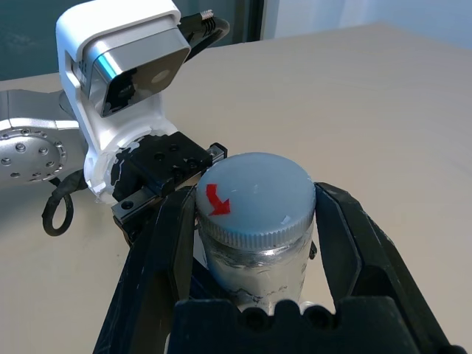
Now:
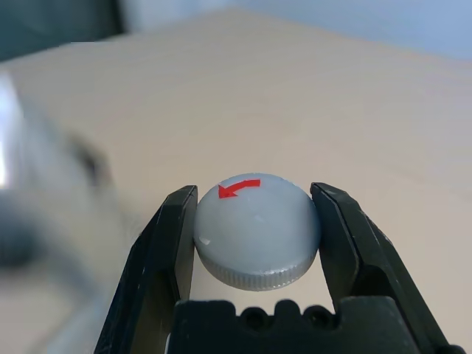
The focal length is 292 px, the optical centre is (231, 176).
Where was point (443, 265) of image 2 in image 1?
out of view
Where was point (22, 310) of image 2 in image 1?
hidden
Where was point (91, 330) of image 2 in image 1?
hidden
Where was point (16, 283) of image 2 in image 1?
hidden
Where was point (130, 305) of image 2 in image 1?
on the gripper
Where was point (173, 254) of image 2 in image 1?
on the gripper
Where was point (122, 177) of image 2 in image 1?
hidden
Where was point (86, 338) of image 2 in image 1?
hidden
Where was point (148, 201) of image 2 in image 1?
hidden
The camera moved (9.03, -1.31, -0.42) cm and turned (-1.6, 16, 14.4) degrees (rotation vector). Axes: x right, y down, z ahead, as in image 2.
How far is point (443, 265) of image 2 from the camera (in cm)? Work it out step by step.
Match in image 1: out of view, so can't triangulate
Depth ≈ 27.0 cm
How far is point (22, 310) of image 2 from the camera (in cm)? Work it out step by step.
Match in image 1: hidden, so can't triangulate
Depth ≈ 25.4 cm
